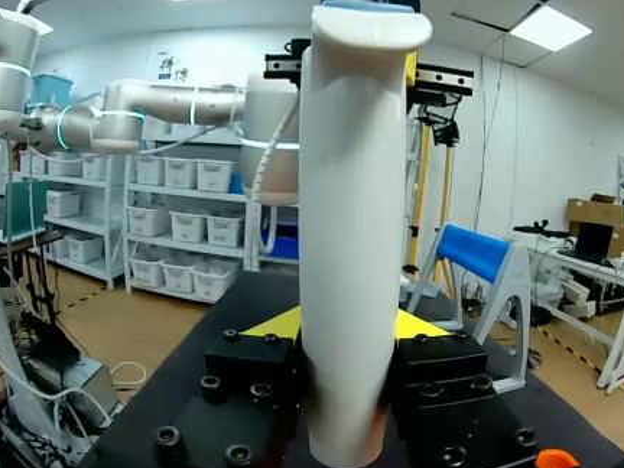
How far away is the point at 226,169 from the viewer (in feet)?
7.07

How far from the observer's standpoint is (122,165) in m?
2.48

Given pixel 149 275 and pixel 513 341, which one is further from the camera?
pixel 149 275

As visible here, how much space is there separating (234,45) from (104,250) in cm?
252.5

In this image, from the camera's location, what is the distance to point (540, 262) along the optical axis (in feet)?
8.38

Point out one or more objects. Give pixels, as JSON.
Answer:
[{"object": "pipette", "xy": [350, 223]}]

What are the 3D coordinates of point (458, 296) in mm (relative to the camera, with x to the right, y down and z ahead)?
(350, 162, 672)

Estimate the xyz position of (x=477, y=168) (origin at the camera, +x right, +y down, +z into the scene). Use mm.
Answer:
(1589, -611, 2583)

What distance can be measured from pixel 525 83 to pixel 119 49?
4679 millimetres

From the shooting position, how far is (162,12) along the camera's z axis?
83.37 inches

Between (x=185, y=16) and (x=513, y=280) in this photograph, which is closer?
(x=513, y=280)

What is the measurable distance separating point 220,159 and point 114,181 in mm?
1067

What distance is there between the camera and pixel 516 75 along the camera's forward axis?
241.5cm

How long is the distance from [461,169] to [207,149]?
2376 millimetres

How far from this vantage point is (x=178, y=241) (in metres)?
2.34

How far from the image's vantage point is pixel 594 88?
2.18 meters

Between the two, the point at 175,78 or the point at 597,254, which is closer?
the point at 597,254

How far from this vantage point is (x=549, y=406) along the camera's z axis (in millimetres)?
327
